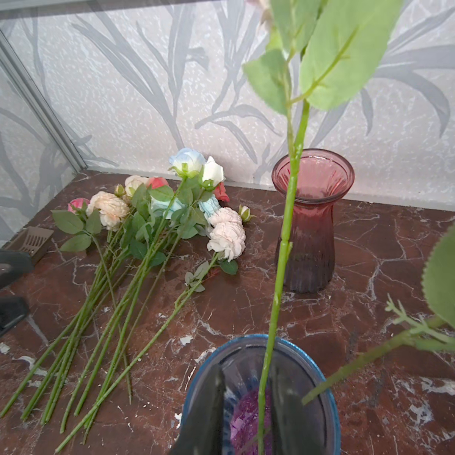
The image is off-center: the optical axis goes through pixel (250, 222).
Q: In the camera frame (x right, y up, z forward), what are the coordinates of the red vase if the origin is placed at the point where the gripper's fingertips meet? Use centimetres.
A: (11.1, 12.6, 25.2)
